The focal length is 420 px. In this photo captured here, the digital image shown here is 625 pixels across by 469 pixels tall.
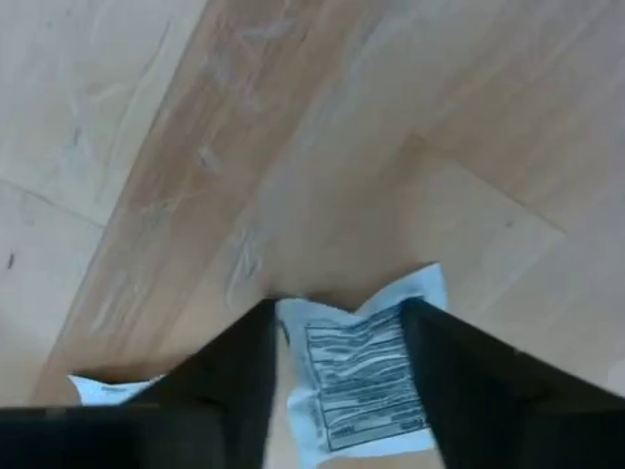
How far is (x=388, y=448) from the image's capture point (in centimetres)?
11.2

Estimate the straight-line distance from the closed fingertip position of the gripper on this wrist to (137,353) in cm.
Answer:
5.5

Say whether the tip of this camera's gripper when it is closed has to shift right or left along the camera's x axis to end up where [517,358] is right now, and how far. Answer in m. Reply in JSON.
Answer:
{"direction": "right", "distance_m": 0.028}

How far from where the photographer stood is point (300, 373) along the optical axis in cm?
10.7

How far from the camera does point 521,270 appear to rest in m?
0.10

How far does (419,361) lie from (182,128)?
7.0cm

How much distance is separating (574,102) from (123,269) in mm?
100

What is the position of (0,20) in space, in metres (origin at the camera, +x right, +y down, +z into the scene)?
(-0.055, -0.038, 0.072)

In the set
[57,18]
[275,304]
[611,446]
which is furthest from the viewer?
[275,304]

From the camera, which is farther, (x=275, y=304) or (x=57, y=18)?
(x=275, y=304)

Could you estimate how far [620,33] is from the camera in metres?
0.07

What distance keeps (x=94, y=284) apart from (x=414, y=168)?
78mm

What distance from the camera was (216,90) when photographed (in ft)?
0.25

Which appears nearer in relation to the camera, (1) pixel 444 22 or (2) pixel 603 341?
(1) pixel 444 22

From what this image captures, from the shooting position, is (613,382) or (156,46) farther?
(613,382)

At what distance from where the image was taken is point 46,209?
0.09 m

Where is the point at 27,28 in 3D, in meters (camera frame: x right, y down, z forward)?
(-0.050, -0.036, 0.072)

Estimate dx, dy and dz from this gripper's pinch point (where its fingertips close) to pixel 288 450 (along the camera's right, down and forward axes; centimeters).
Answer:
(-1.4, 4.3, 1.3)

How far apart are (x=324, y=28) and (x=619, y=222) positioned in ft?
0.24

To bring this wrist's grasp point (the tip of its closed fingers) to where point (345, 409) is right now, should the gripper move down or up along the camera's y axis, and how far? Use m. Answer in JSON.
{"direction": "down", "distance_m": 0.026}

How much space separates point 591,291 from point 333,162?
0.225ft

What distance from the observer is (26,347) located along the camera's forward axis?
4.32 inches

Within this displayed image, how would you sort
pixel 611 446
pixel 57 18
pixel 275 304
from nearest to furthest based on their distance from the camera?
pixel 611 446 → pixel 57 18 → pixel 275 304

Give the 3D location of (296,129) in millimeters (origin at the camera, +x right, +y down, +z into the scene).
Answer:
(-3, -20, 81)

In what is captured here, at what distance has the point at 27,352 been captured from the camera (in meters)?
0.11

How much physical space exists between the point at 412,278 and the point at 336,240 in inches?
0.80

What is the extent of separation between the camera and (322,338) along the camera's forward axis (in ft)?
0.33
